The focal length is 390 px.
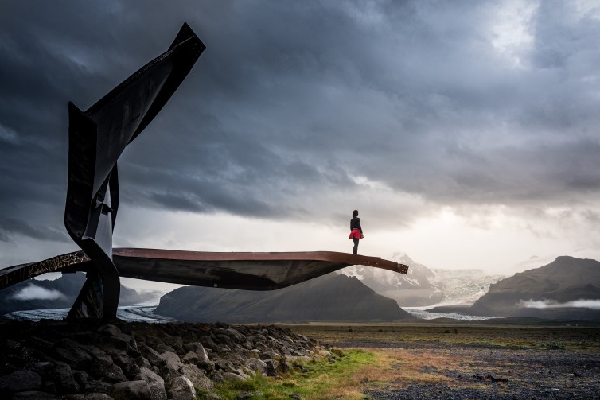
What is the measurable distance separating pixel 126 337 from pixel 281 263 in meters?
7.60

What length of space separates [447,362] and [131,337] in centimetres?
1815

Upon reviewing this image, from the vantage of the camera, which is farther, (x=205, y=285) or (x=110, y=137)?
(x=205, y=285)

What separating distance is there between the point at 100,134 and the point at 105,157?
3.26 feet

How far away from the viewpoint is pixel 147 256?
1711 cm

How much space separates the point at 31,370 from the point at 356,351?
24.9m

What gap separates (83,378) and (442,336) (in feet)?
197

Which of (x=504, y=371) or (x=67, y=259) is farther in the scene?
(x=504, y=371)

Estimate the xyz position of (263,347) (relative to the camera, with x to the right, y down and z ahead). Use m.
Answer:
(-1.70, 6.96, 18.23)

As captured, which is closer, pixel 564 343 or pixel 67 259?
pixel 67 259

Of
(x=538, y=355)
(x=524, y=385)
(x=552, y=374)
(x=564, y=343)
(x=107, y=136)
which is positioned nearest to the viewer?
(x=107, y=136)

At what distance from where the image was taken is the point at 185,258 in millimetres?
17277

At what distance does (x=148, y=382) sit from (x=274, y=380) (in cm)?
513

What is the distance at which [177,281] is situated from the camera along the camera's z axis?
20.5 meters

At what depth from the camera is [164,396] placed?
9.82m

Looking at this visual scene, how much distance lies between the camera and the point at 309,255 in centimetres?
1740

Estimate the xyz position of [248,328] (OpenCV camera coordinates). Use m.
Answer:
(-2.97, 7.43, 22.47)

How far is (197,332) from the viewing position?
16888 mm

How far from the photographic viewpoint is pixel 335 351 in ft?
86.4

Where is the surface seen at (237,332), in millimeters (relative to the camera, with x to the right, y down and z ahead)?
(-3125, 6621, 19426)

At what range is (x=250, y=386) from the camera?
12001mm

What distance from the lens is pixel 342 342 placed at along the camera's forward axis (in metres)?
44.5

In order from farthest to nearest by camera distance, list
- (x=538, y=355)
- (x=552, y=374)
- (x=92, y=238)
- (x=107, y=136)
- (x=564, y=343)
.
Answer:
(x=564, y=343) → (x=538, y=355) → (x=552, y=374) → (x=92, y=238) → (x=107, y=136)
